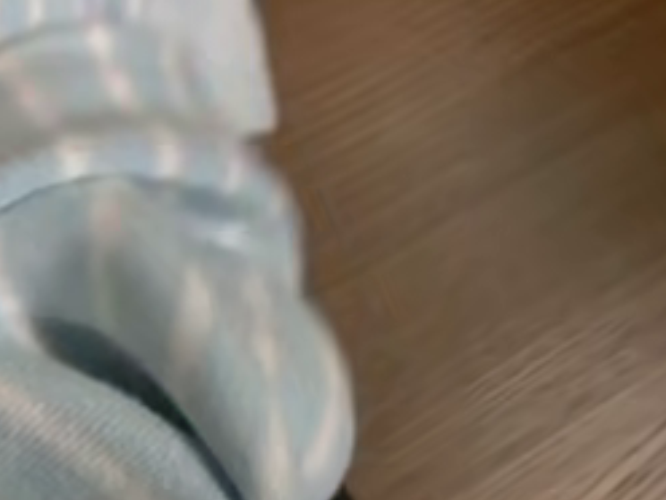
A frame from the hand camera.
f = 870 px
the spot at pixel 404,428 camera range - 9.5 inches
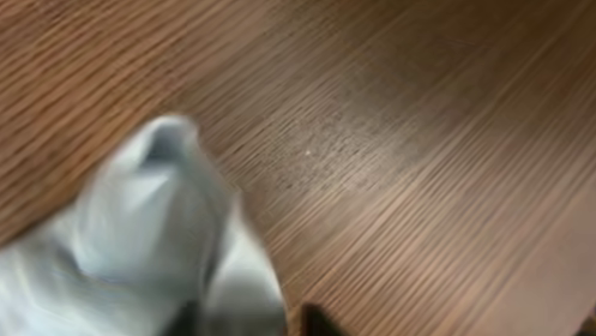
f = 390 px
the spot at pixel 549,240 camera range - 12.9 inches
